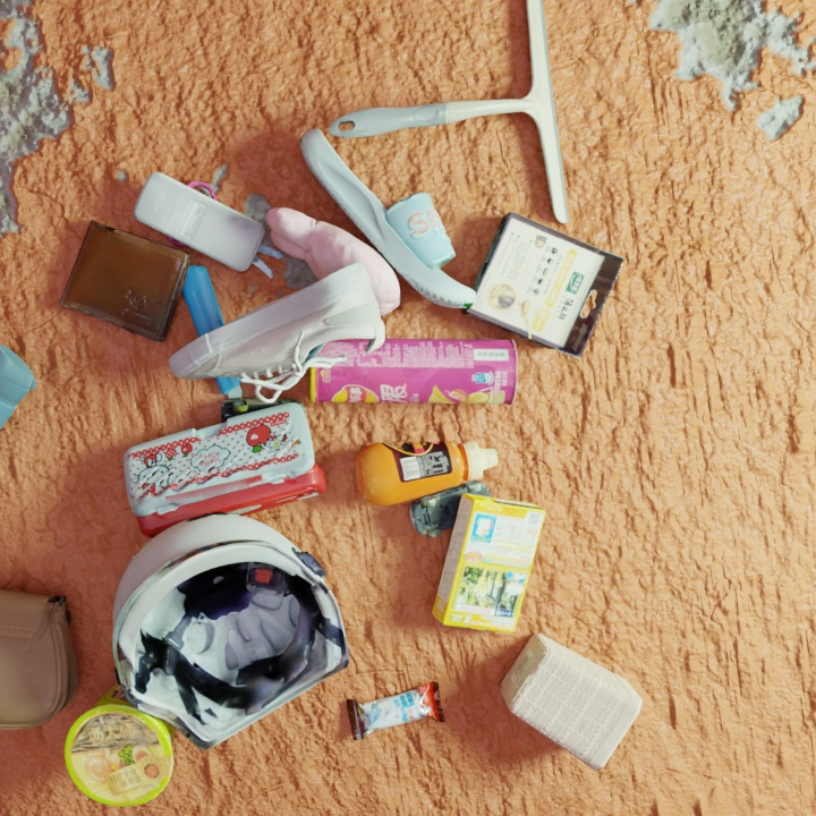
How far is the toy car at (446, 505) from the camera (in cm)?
111.0
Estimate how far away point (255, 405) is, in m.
1.09
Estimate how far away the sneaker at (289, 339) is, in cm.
103.1
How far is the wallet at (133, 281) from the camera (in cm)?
110.2
